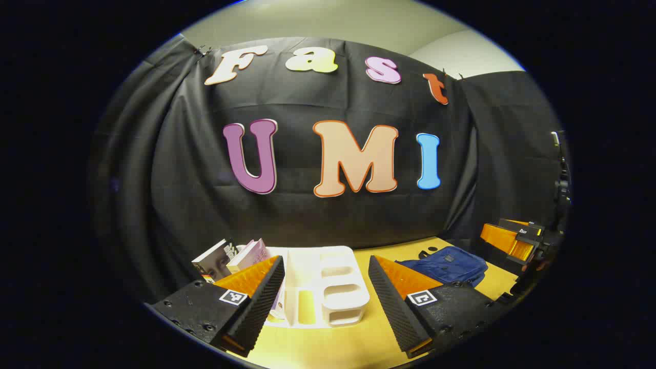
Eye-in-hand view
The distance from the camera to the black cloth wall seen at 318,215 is 63 cm.
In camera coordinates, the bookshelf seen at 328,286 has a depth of 28 cm.
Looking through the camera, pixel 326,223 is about 65 cm away.
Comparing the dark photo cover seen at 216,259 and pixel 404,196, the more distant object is pixel 404,196.
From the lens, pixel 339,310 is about 23 cm away.
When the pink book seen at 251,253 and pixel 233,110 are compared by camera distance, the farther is pixel 233,110.
